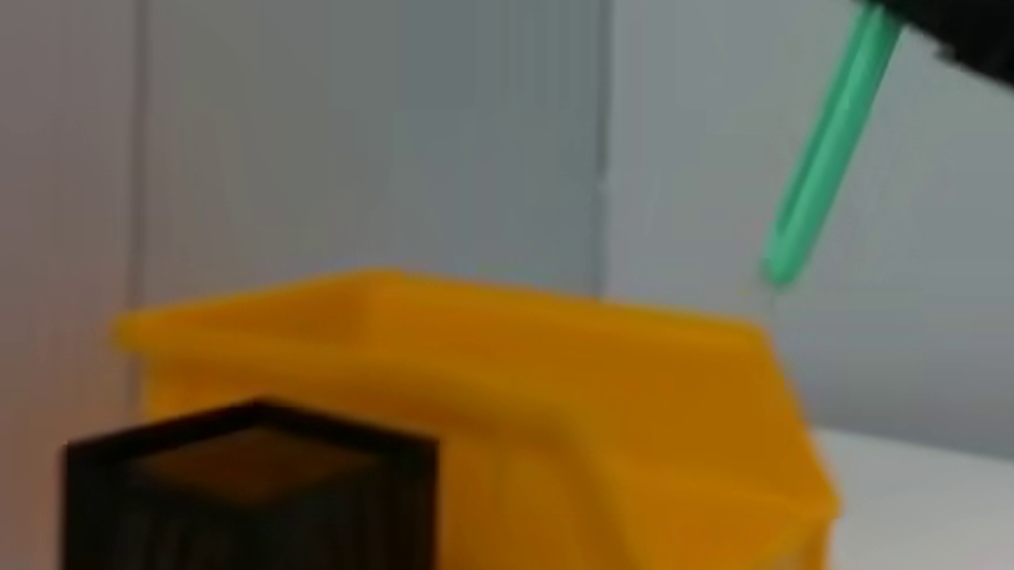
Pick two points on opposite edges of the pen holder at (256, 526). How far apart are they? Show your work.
Actual span ≈ 9.6 cm
Edges: (61, 516), (436, 516)
Apparent span = 436 - 61 = 375 px
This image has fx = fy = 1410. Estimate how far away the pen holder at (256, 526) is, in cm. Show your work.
Distance = focal length × actual span / apparent span = 1410 × 9.6 / 375 = 36.1 cm
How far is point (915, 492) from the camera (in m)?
0.73
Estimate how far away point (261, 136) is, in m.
0.65
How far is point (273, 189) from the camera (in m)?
0.66
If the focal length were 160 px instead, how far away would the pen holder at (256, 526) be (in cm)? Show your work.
Distance = focal length × actual span / apparent span = 160 × 9.6 / 375 = 4.1 cm
